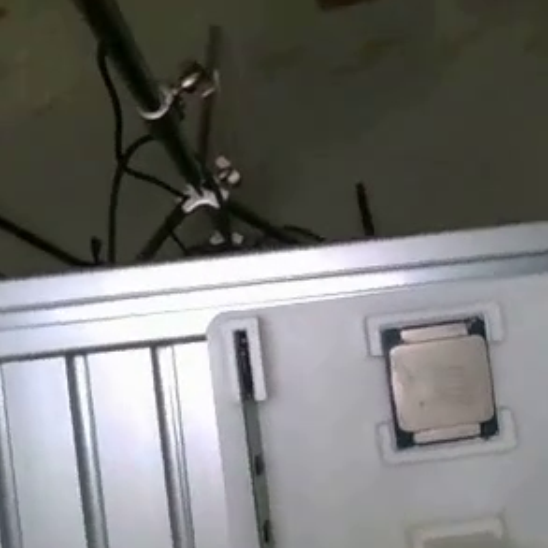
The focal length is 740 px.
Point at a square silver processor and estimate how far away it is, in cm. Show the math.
Position in the image: (440, 363)
Opposite edges: (434, 326), (448, 439)
Size in pixels = √((448 − 434)² + (439 − 326)²) = 114 px
True size ≈ 4.9 cm
Distance = focal length × true size / size in pixels = 740 × 4.9 / 114 = 31.8 cm
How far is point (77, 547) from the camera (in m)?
0.33
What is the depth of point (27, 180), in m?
1.17
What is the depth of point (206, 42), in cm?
118.2
